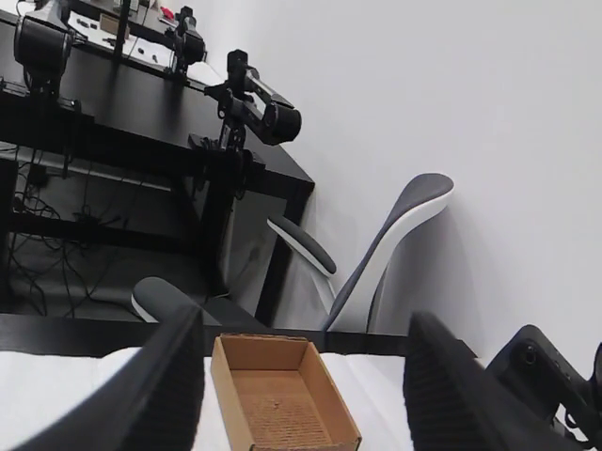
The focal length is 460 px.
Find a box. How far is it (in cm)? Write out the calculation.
Pixel: (230, 377)
Edges: (216, 392), (340, 392)
Apparent size = 340 - 216 = 124 px
Real size: about 12.3 cm
Distance = focal length * real size / apparent size = 460 * 12.3 / 124 = 45.6 cm
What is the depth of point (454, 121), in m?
0.801
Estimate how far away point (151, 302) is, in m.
0.585
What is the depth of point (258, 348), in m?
0.506
